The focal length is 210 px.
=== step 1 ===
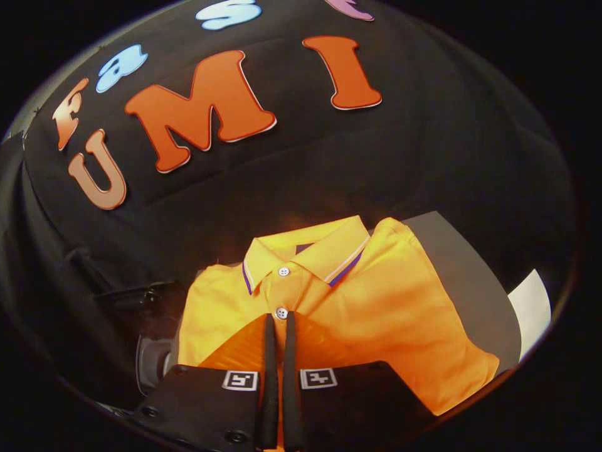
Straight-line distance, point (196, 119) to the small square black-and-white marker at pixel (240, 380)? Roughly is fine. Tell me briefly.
60 centimetres or so.
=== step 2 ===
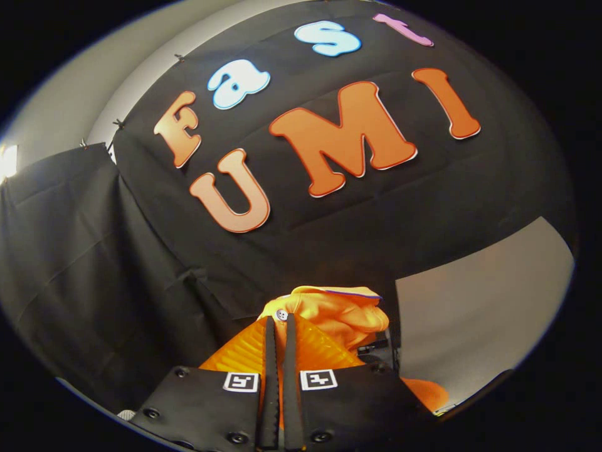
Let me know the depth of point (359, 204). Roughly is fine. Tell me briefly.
Maybe 65 centimetres.
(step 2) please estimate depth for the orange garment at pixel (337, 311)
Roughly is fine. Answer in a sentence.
The depth is 15 centimetres.
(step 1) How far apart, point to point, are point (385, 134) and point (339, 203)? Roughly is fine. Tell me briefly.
Best guess: 30 centimetres.
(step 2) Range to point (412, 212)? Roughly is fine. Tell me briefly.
Maybe 62 centimetres.
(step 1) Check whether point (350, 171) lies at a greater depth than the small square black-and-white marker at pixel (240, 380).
yes
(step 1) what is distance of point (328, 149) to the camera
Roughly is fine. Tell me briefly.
Somewhere near 54 centimetres.
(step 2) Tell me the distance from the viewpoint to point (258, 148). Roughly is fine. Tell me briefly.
Looks like 64 centimetres.
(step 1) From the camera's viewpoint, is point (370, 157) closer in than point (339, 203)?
yes
